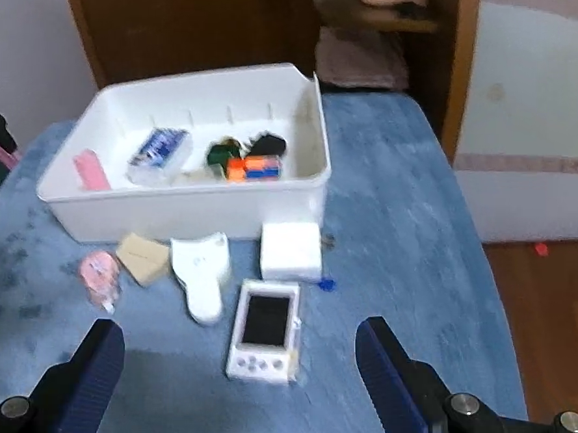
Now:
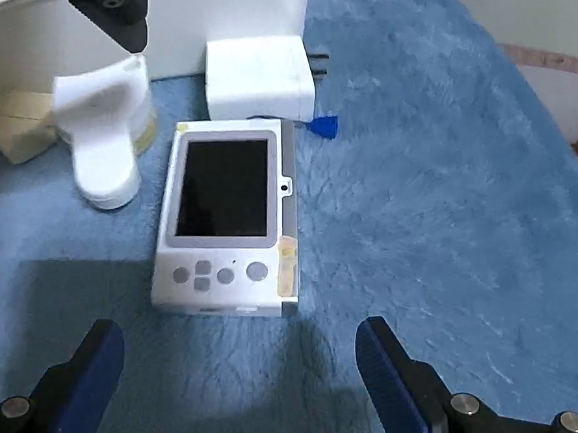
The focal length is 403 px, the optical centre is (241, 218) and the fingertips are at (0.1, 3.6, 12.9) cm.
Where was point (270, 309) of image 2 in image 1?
[282, 382]
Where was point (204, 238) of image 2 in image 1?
[254, 345]
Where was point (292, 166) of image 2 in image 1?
[302, 311]
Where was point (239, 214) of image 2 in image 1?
[272, 335]
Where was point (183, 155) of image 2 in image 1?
[247, 301]
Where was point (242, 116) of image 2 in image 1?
[279, 279]
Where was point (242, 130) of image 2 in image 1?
[277, 290]
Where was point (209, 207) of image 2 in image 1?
[257, 330]
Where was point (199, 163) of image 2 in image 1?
[254, 307]
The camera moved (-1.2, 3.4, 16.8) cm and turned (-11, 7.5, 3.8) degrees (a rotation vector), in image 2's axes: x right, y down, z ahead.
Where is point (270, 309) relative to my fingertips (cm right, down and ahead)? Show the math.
Same point in image 1: (282, 382)
Lens distortion: too large to triangulate
Depth by eye ≈ 14.2 cm
Right of the camera = (x - centre x) × depth / focal length = (270 - 241) × 14.2 / 403 = 1.0 cm
Down from the camera = (y - centre y) × depth / focal length = (309 - 218) × 14.2 / 403 = 3.2 cm
Offset = (right, down, depth) - fingertips = (1.0, 3.2, 14.2) - (0.1, 3.6, 12.9) = (0.9, -0.4, 1.3) cm
Would the fingertips close on that exact spot? maybe
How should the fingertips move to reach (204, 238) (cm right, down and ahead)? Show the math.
Same point in image 1: (254, 345)
Lens distortion: too large to triangulate
Depth by eye ≈ 15.5 cm
Right of the camera = (x - centre x) × depth / focal length = (204 - 241) × 15.5 / 403 = -1.4 cm
Down from the camera = (y - centre y) × depth / focal length = (238 - 218) × 15.5 / 403 = 0.8 cm
Offset = (right, down, depth) - fingertips = (-1.4, 0.8, 15.5) - (0.1, 3.6, 12.9) = (-1.5, -2.8, 2.6) cm
Would the fingertips close on that exact spot? no
